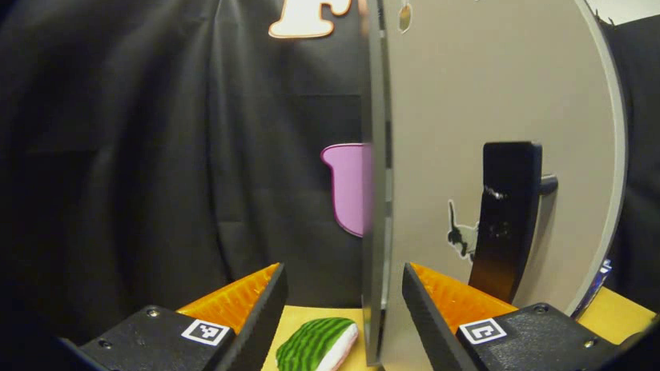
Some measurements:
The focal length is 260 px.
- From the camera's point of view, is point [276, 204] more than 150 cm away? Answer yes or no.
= No
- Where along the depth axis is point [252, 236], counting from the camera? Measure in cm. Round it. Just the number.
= 68
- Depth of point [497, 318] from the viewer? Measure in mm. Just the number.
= 69
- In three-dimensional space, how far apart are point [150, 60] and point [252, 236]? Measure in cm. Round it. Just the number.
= 56
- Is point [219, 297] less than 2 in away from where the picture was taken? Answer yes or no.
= No
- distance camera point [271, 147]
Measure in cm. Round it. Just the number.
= 65
